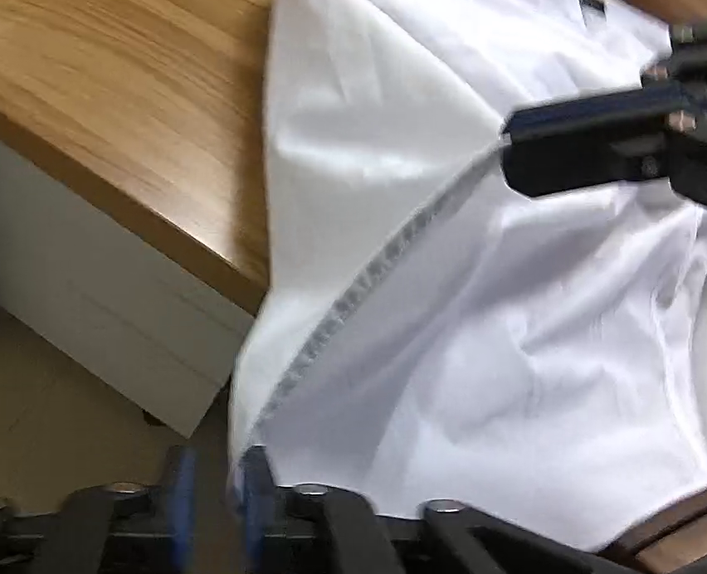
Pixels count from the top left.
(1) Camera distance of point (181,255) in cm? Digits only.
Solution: 28.8
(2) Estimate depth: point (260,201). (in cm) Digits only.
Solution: 30.2
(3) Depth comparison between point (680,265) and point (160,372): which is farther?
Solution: point (160,372)
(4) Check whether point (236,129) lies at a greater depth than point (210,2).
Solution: no
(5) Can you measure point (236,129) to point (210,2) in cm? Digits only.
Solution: 11.8
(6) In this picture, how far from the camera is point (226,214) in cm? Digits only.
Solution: 29.1
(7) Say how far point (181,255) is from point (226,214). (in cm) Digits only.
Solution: 2.9
